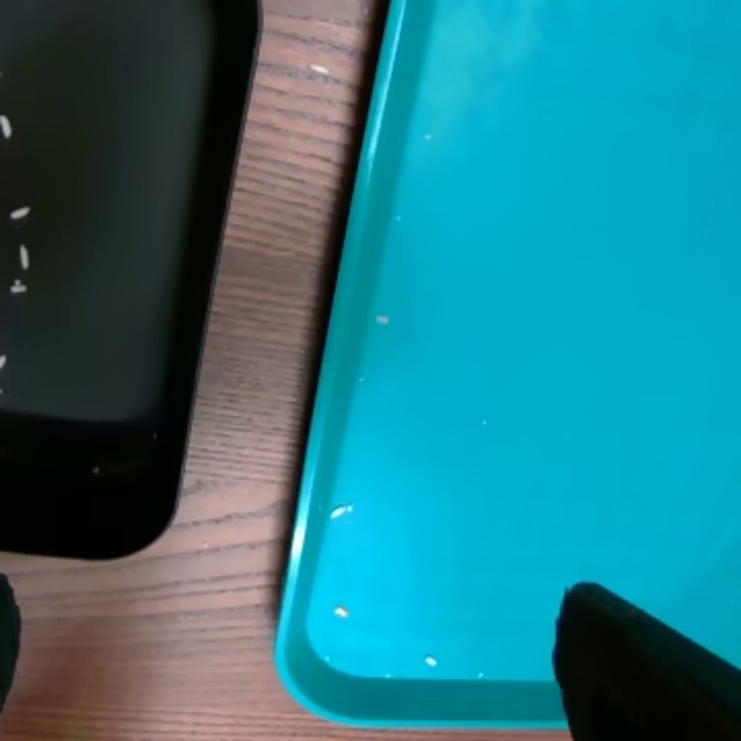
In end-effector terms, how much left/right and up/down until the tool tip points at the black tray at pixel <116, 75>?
Move the gripper 51 mm to the left and 64 mm up.
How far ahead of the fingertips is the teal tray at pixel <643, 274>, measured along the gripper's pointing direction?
Roughly 162 mm.
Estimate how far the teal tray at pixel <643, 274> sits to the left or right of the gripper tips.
Close to 128 mm to the right.
